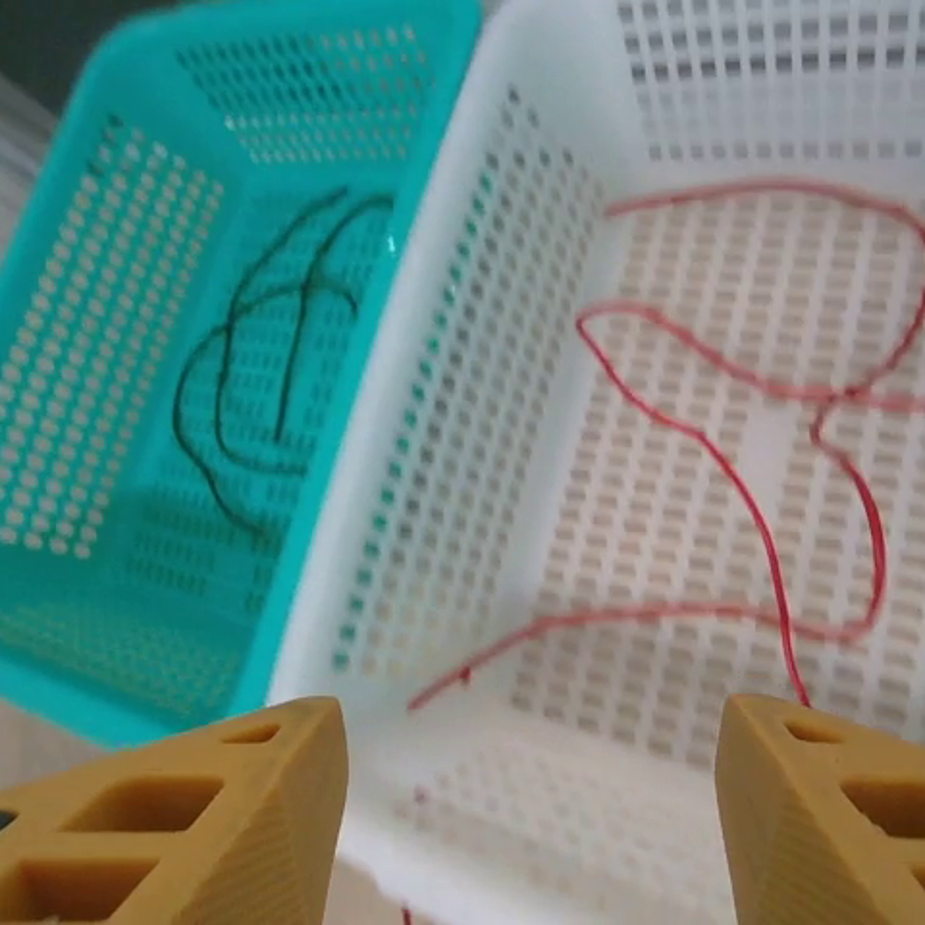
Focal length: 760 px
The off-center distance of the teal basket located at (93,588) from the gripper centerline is 10.2 inches to the left.
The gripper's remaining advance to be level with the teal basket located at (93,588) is 11.3 inches.
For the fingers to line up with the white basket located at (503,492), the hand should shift 0.5 inches to the left.
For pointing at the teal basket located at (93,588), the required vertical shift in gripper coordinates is down.
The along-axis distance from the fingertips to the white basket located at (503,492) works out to 8.9 inches.
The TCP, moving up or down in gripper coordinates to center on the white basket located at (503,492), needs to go 3.7 inches down.
